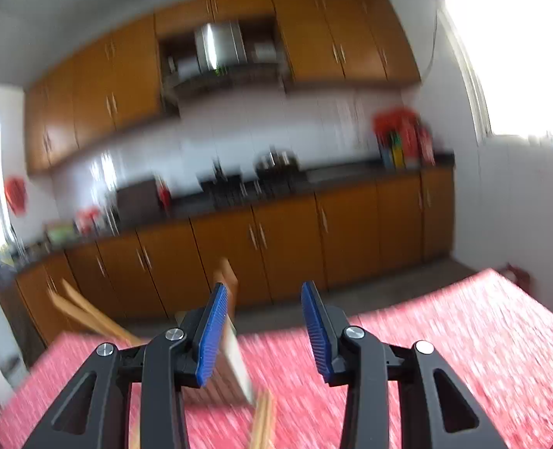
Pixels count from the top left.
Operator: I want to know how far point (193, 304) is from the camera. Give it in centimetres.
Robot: 147 cm
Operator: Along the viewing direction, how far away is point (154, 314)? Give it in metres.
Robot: 1.47 m
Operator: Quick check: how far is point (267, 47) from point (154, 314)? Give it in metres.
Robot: 2.31 m
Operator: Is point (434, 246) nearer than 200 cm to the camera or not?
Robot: yes
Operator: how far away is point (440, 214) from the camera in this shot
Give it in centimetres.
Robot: 149 cm
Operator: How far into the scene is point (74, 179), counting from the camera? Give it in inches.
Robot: 67 in
